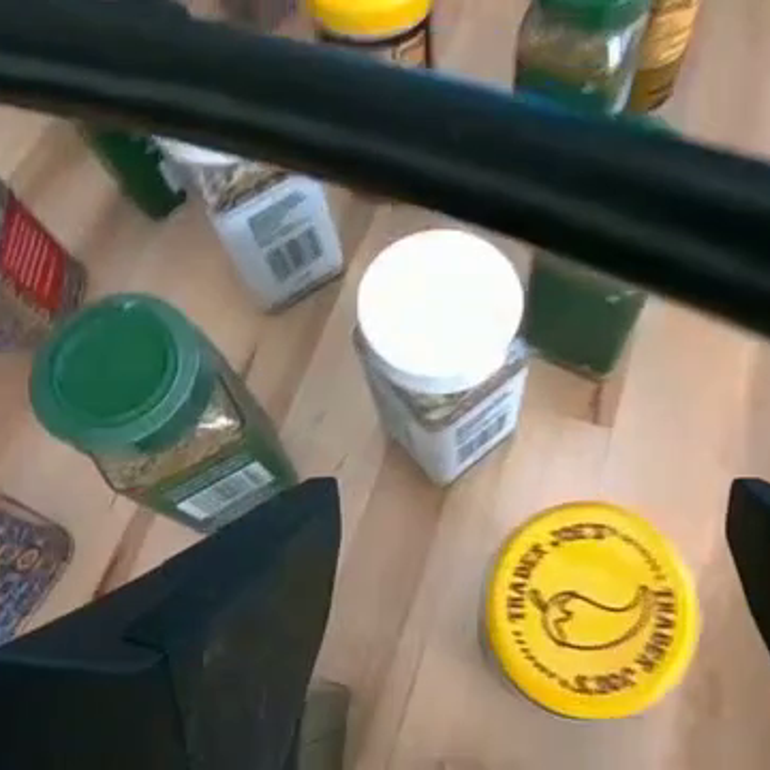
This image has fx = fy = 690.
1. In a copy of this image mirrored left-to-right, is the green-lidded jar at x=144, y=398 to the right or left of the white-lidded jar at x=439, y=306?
right
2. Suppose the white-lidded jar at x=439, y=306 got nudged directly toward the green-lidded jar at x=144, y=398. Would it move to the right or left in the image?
left
